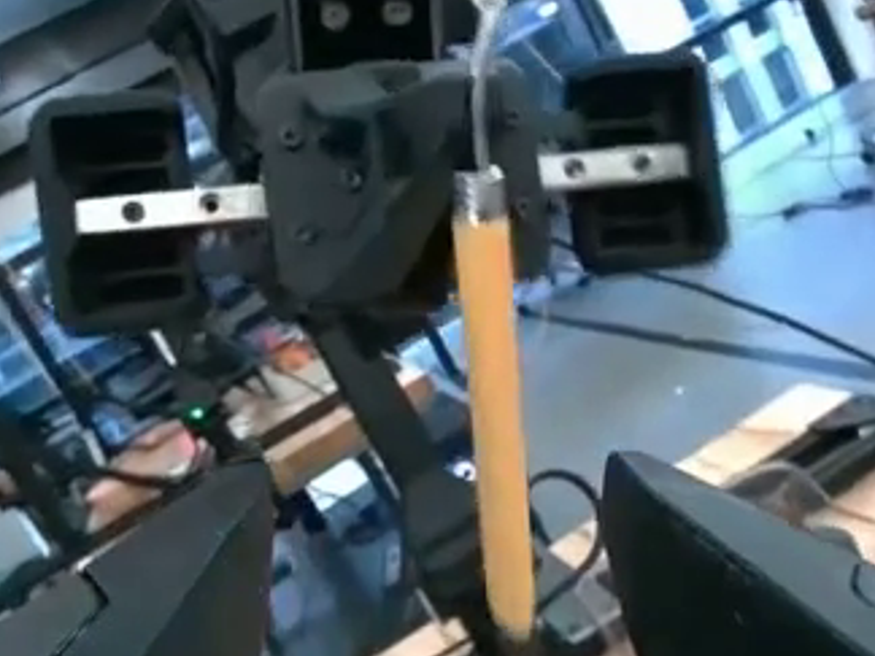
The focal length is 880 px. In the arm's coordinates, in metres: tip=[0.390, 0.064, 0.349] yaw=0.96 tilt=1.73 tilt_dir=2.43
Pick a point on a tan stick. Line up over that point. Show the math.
Tan stick: at (492, 425)
Going straight down, the gripper lands: below the picture
Gap right in the picture ~ 0.007 m
Gap up in the picture ~ 0.071 m
Picture right, in the arm's axes = (cos(yaw), sin(yaw)) = (cos(0.96), sin(0.96)) = (0.574, 0.819)
Picture up, in the arm's axes = (-sin(yaw), cos(yaw)) = (-0.819, 0.574)
Move = gap right * picture right + gap up * picture up = 0.007 * (0.574, 0.819) + 0.071 * (-0.819, 0.574) = (-0.054, 0.046) m
New position = tip + move = (0.390, 0.064) + (-0.054, 0.046) = (0.336, 0.110) m
Length of the move = sqrt((-0.054)**2 + 0.046**2) = 0.071 m
Lined up before moving (within 0.02 m)? 0.071 >= 0.02, so no
